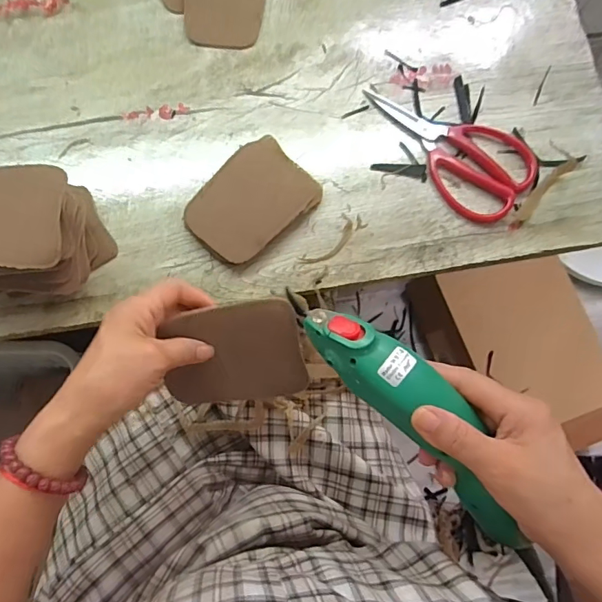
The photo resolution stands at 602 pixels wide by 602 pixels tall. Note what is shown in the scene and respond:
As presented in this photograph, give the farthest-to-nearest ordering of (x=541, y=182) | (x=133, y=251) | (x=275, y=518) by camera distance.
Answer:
(x=541, y=182)
(x=133, y=251)
(x=275, y=518)

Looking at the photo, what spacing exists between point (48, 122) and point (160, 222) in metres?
0.170

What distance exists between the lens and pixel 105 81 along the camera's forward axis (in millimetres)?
509

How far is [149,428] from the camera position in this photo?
438mm

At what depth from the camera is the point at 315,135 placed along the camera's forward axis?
1.681 ft

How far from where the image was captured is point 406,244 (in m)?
0.486

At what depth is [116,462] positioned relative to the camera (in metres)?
0.430

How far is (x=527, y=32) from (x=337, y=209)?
30.6 cm

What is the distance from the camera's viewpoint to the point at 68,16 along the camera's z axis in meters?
0.530

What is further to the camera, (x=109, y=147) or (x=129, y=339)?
(x=109, y=147)

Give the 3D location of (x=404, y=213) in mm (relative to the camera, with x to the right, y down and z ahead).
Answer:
(102, -87, 497)

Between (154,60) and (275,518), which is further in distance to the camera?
(154,60)

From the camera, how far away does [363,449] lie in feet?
1.567

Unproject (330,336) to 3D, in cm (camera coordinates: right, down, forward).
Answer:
(1.7, 2.4, 30.6)

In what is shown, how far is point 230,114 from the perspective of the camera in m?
0.509

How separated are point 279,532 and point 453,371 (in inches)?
7.40

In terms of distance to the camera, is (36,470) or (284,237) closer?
(36,470)

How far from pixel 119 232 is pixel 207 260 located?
9.4 centimetres

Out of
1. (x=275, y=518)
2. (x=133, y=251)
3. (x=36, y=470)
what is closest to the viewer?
(x=36, y=470)

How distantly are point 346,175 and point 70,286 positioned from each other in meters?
0.294

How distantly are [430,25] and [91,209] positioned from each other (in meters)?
0.424

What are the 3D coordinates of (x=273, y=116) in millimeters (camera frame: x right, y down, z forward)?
(-32, -193, 512)

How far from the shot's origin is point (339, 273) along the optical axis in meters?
0.471
